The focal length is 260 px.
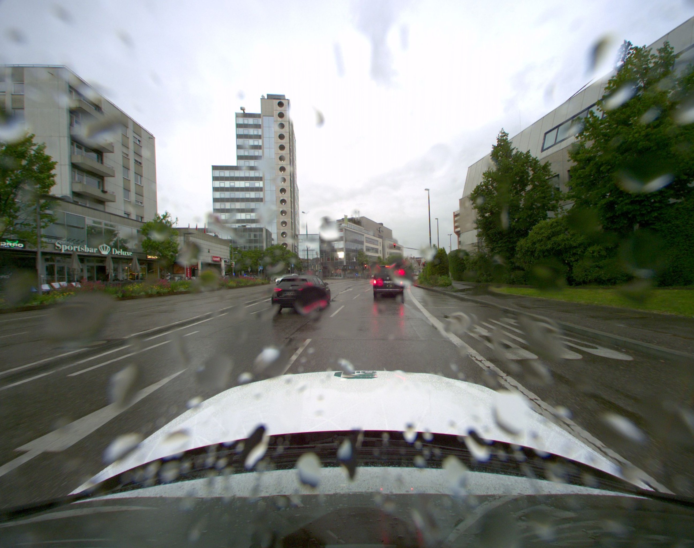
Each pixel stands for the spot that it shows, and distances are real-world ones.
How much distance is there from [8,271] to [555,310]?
109ft

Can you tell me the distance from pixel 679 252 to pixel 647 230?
2375 millimetres

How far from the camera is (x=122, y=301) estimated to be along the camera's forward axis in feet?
49.7

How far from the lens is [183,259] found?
35.8 metres

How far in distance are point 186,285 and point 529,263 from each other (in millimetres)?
26584

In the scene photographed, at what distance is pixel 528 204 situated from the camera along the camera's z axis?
1878cm

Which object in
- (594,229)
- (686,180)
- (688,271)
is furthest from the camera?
(594,229)

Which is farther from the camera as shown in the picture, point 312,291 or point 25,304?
point 25,304

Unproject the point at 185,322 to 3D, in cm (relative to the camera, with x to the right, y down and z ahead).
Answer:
(-539, 158, 841)

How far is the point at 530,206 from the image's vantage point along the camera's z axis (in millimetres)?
19367

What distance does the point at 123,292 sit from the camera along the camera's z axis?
15883 mm

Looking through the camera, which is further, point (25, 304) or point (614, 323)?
point (25, 304)

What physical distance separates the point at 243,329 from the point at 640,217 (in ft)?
62.0

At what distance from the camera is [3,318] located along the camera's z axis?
31.0ft

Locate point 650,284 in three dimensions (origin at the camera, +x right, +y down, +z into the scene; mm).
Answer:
(14534, 550, 12623)

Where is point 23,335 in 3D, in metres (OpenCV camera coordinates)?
(-8.40, 1.59, 6.63)

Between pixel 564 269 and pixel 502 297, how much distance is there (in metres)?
6.88

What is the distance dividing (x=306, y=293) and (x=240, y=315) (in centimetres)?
252

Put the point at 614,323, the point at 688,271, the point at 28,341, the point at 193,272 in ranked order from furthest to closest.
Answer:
the point at 193,272
the point at 688,271
the point at 614,323
the point at 28,341

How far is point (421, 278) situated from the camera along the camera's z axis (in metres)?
31.3

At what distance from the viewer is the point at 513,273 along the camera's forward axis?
22.3 meters

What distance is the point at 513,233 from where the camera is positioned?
20996 mm

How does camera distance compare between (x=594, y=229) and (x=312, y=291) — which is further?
(x=594, y=229)
